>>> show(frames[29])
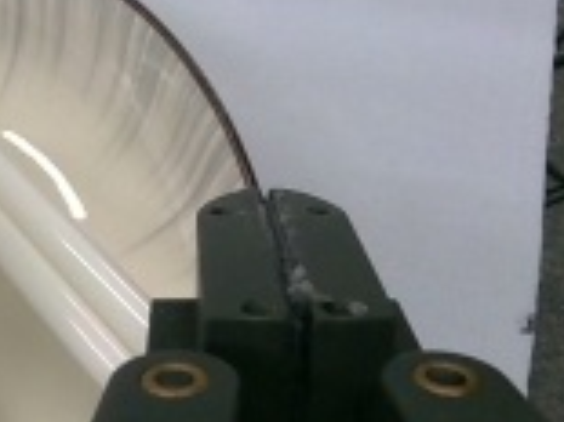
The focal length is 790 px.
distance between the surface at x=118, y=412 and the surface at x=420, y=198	4.0 inches
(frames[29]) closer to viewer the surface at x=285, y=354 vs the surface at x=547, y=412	the surface at x=285, y=354
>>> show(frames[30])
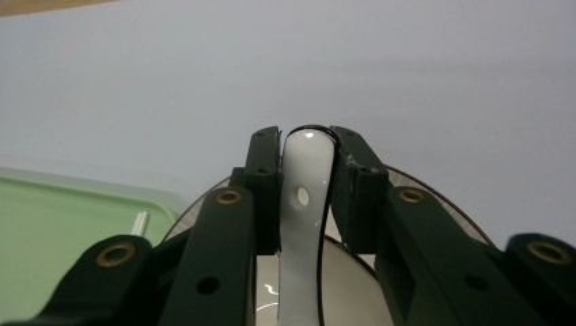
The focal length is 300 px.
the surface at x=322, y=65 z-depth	8.6 inches
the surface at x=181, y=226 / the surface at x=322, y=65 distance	5.8 inches
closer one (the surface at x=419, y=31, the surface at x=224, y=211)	the surface at x=224, y=211
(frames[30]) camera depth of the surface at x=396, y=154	6.9 inches
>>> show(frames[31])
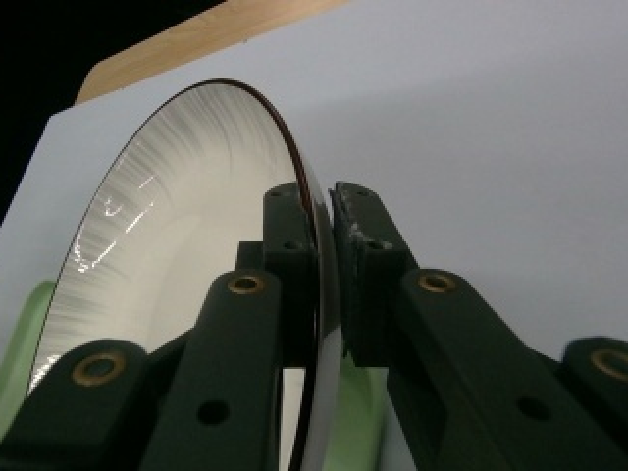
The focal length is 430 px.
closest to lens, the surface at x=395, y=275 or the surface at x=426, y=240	the surface at x=395, y=275
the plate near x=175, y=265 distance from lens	7.2 inches
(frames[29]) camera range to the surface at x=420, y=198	6.3 inches
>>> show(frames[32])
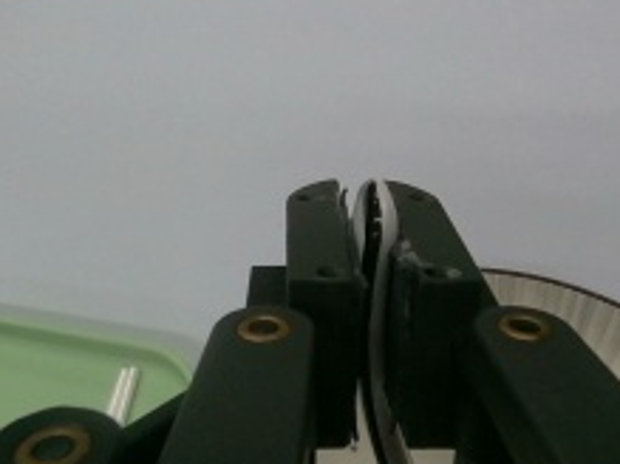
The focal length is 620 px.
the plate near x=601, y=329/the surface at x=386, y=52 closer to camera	the plate near x=601, y=329
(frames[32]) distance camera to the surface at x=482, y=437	2.9 inches
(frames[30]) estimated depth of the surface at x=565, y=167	5.8 inches
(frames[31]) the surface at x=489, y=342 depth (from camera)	2.4 inches
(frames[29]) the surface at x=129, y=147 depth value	5.8 inches
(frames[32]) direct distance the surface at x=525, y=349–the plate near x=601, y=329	4.5 inches
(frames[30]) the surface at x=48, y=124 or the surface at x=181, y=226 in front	the surface at x=181, y=226
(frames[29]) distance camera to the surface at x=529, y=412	2.8 inches
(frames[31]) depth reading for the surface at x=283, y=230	3.4 inches
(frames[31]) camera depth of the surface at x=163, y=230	7.4 inches
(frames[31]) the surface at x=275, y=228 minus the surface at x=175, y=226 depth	-3.8 inches
